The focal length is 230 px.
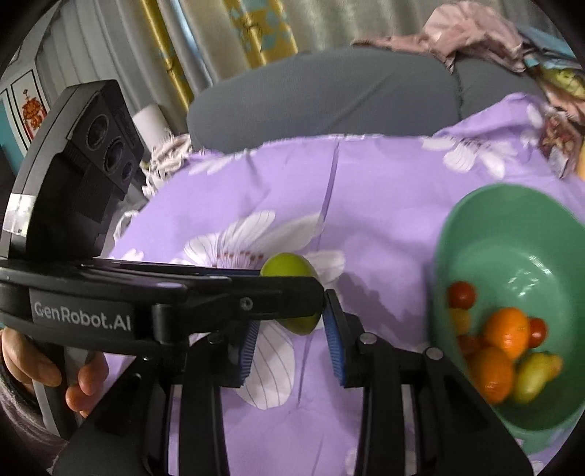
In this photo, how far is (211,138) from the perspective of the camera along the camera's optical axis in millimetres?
588

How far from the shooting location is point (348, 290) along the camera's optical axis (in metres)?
0.184

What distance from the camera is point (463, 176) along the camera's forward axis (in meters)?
0.251

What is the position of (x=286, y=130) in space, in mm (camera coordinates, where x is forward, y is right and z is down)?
(508, -17, -268)

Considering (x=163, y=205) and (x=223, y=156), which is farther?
(x=223, y=156)

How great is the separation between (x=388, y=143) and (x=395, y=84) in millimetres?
150

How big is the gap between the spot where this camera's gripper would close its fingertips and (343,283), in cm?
7.3

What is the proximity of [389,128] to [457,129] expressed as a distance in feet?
0.516

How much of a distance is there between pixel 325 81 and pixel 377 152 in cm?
22.5

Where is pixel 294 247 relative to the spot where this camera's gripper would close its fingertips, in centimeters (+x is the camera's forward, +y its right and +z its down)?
(9.4, 0.0, -2.8)

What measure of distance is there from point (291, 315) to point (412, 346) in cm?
9.9

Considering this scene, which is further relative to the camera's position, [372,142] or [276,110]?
[276,110]

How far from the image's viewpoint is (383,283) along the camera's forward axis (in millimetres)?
170

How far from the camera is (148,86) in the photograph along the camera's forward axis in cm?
83.3

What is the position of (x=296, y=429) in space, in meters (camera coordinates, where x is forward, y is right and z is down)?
(0.127, 0.002, 0.145)

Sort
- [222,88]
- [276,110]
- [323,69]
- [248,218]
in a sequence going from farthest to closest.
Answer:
[222,88] > [276,110] > [323,69] > [248,218]

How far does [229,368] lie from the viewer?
0.065 metres

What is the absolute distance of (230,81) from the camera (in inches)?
20.70

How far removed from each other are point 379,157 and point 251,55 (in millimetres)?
826

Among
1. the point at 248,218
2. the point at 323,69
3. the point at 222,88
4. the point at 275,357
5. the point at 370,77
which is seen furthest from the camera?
the point at 222,88

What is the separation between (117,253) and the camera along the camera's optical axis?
0.385m

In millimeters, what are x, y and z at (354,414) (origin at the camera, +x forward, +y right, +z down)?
(115, 42, 119)

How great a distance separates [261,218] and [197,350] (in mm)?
233

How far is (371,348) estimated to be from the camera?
71 millimetres

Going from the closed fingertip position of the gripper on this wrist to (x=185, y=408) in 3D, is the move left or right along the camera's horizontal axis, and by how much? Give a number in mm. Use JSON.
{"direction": "left", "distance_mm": 31}

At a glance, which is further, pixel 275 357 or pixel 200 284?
pixel 275 357

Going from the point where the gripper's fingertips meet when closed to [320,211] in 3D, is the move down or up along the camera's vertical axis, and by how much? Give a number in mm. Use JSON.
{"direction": "up", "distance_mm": 70}
